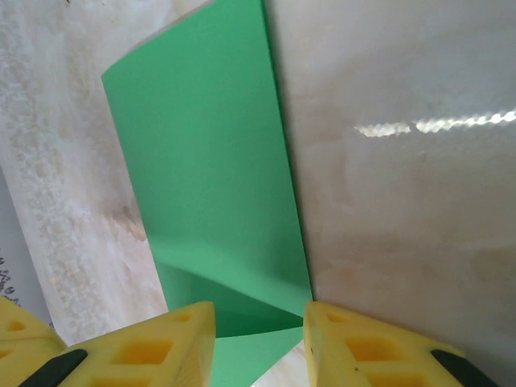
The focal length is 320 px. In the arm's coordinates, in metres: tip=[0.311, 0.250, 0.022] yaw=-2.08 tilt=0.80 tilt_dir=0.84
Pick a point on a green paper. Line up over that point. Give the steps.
Green paper: at (192, 97)
Where the gripper would land: (283, 301)
Gap right in the picture ≈ -0.038 m
Gap up in the picture ≈ 0.061 m
Picture right, in the arm's axes = (cos(yaw), sin(yaw)) = (cos(-2.08), sin(-2.08)) = (-0.487, -0.873)
Picture up, in the arm's axes = (-sin(yaw), cos(yaw)) = (0.873, -0.487)
Move = gap right · picture right + gap up · picture up = -0.038 · (-0.487, -0.873) + 0.061 · (0.873, -0.487) = (0.072, 0.003) m
Goal = tip + move = (0.311, 0.250) + (0.072, 0.003) = (0.383, 0.253) m
Length of the move = √(0.072² + 0.003²) = 0.072 m
Lined up to begin with (within 0.02 m)? 0.072 ≥ 0.02, so no
